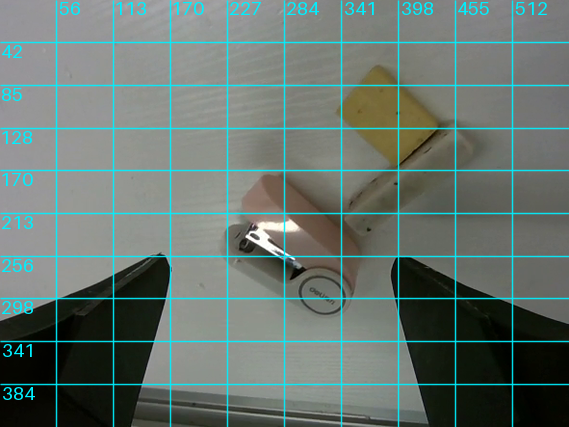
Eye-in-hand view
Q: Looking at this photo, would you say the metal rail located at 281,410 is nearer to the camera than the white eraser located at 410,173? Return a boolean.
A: false
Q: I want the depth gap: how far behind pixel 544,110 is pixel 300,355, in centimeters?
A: 8.8 cm
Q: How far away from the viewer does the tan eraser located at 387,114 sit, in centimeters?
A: 14.0 cm
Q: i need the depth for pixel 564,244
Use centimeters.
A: 15.4 cm
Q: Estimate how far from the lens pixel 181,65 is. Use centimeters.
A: 16.5 cm
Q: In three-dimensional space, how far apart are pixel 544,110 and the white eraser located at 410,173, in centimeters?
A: 5.2 cm
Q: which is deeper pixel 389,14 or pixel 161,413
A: pixel 161,413
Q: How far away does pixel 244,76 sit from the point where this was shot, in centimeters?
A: 16.0 cm
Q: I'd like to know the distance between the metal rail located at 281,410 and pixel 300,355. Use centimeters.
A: 5.8 cm
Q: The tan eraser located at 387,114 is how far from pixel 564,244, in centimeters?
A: 9.2 cm
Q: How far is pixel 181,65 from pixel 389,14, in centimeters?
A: 8.8 cm
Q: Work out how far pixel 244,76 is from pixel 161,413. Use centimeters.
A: 27.3 cm
